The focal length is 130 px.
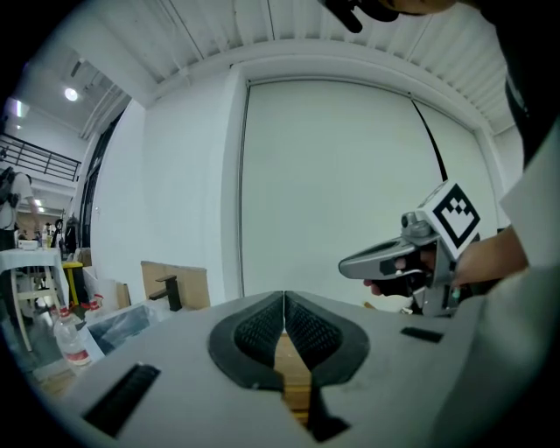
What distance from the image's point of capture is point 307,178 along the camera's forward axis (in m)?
0.764

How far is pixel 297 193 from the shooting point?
758 millimetres

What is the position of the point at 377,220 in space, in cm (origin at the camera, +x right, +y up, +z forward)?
(59.1, 2.4, 70.9)

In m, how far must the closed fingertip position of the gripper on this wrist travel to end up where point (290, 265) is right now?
0.635

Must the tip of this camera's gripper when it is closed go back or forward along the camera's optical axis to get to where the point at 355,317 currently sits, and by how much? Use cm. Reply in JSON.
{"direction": "back", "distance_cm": 5.3}

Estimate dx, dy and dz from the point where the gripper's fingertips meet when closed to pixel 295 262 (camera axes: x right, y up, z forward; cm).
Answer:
(6.9, -16.0, 60.8)

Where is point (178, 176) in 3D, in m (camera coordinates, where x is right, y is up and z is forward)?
(-0.626, 0.290, 0.655)

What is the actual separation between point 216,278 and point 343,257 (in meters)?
0.680

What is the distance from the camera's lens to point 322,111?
0.810 m

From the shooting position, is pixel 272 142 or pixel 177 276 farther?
pixel 272 142

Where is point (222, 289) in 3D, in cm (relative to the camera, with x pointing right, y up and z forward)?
(-27.9, -31.0, 55.9)

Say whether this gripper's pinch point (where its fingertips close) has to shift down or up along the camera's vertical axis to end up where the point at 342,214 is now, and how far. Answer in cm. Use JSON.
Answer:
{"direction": "up", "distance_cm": 10.7}

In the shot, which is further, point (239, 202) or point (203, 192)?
point (239, 202)

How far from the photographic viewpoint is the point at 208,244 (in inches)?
23.08

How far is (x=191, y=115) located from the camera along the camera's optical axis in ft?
2.328

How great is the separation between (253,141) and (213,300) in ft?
3.280

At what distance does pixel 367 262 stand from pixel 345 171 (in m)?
0.772

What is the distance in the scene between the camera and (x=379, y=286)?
152 millimetres

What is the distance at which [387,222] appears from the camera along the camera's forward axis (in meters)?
0.703

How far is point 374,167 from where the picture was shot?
740mm

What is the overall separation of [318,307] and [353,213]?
2.521 ft

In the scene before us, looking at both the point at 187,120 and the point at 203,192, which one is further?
the point at 187,120

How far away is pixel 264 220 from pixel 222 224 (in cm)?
23.9

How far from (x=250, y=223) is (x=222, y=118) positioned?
691 millimetres

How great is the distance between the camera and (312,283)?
699mm
